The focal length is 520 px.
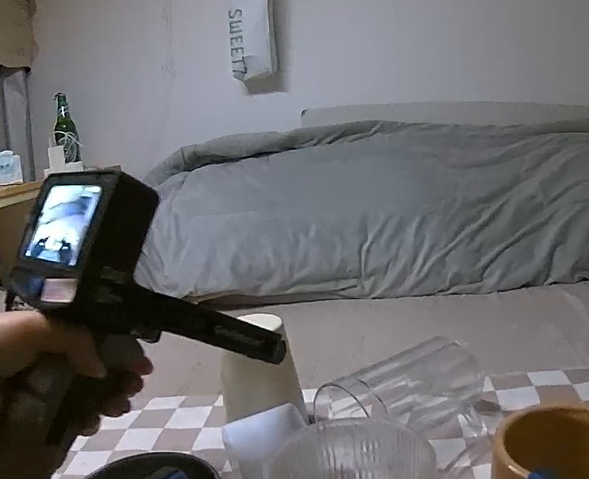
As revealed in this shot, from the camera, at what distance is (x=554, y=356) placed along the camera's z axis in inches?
26.64

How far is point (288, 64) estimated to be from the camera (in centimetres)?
140.5

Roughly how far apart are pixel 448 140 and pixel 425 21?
1.199 feet

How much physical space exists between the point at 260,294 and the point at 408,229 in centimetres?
33.1

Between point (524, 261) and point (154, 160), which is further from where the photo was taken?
point (154, 160)

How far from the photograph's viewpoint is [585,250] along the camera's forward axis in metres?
0.987

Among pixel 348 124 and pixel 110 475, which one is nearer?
pixel 110 475

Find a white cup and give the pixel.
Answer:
[267,446]

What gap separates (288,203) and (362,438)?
0.937 m

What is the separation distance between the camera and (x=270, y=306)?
3.513 feet

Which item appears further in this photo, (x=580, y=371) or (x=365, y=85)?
(x=365, y=85)

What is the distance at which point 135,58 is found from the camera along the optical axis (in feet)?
4.758

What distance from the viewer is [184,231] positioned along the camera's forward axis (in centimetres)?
111.6

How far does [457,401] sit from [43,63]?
5.308 feet

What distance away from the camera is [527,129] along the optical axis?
1257 millimetres

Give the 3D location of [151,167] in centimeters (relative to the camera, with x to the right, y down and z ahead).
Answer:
(-42.2, -22.3, 150.4)

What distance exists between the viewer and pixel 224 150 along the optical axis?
1.358 metres

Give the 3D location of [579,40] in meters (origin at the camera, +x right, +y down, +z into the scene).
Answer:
(0.781, -0.617, 1.266)
